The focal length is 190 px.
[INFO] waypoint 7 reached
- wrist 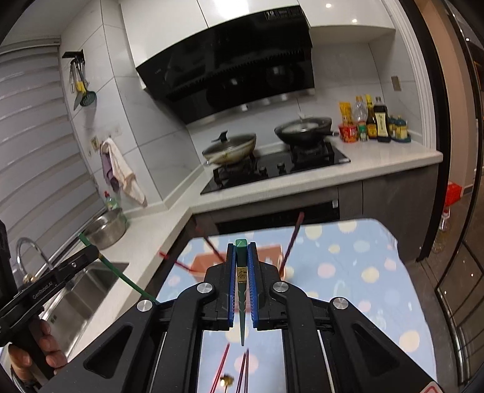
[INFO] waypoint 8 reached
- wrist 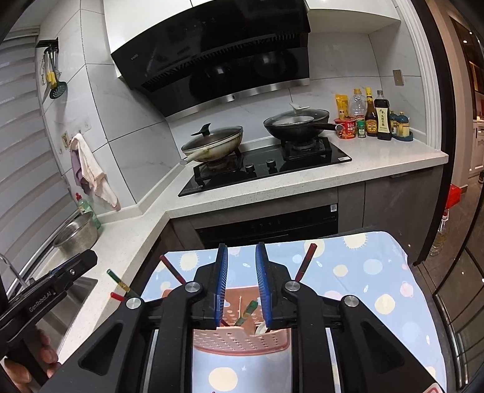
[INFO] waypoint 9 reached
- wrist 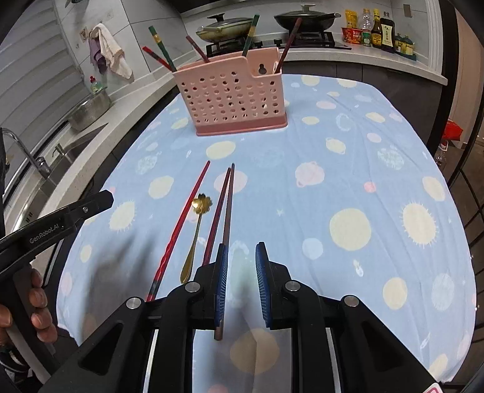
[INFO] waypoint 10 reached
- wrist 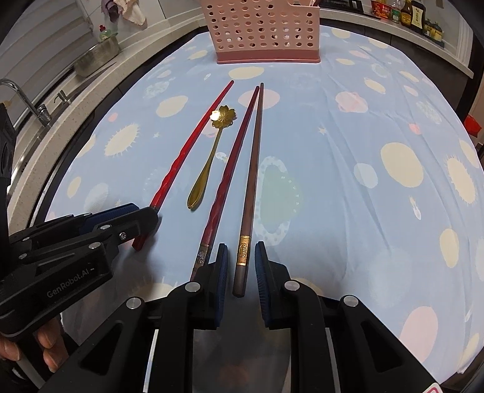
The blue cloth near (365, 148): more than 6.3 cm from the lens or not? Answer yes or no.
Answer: yes
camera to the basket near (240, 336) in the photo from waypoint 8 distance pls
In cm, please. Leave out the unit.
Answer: 20.9
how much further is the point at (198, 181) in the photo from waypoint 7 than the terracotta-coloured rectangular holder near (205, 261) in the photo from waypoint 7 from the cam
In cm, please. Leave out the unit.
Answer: 79.5
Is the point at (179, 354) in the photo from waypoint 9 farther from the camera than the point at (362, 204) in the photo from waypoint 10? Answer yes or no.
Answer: no
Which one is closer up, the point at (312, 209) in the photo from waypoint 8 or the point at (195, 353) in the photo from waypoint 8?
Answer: point at (195, 353) in the photo from waypoint 8
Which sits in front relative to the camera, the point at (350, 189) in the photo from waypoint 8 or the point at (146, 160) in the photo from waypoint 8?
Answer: point at (350, 189) in the photo from waypoint 8
